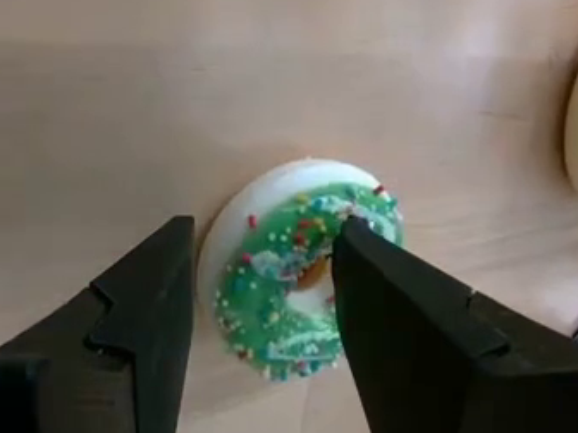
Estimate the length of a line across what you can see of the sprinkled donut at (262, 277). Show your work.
Real size ~ 4.7 cm
Opposite edges: (241, 358), (343, 163)
Apparent size = sqrt((343 - 241)**2 + (358 - 163)**2) = 220 px
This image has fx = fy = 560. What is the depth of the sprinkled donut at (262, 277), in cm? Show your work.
Depth = focal length * real size / apparent size = 560 * 4.7 / 220 = 12.0 cm
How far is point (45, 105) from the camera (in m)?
0.10
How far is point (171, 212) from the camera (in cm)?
11.5
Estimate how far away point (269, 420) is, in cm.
15.3
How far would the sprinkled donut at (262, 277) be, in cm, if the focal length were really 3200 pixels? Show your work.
Depth = focal length * real size / apparent size = 3200 * 4.7 / 220 = 68.4 cm
